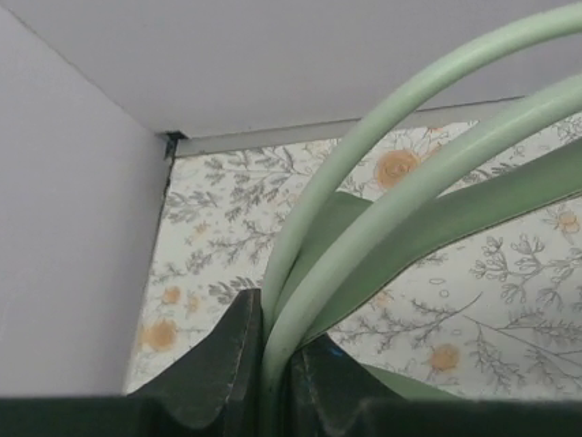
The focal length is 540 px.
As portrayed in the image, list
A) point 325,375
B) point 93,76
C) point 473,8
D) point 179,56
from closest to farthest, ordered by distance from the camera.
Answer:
point 325,375 < point 473,8 < point 179,56 < point 93,76

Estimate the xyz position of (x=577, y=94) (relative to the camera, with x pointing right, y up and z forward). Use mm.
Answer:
(46, 20, 88)

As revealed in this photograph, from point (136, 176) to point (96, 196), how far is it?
6.5 cm

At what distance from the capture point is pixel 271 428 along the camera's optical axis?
0.104 m

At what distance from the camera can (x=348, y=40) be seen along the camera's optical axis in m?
0.429

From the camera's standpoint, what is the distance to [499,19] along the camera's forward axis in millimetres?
391

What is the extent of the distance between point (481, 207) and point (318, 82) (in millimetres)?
393

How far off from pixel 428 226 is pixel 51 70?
0.460 meters

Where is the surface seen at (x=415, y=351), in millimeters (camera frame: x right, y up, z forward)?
(91, -98, 389)

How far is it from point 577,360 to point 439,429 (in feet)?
1.212

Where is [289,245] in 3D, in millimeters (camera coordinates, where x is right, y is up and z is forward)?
(0, -6, 115)

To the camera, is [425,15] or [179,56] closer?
[425,15]

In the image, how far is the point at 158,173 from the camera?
0.587 meters

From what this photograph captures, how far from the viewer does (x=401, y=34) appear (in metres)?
0.417

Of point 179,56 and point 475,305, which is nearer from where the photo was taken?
point 475,305

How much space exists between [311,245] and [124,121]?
0.487 meters

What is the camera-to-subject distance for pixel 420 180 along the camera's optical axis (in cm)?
9.4

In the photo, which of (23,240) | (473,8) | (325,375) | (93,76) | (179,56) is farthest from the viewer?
(93,76)

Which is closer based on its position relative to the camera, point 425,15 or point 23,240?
point 425,15

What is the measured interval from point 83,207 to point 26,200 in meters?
0.062

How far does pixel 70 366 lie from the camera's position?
46.5cm

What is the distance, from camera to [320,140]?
1.656 ft

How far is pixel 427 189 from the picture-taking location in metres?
0.093
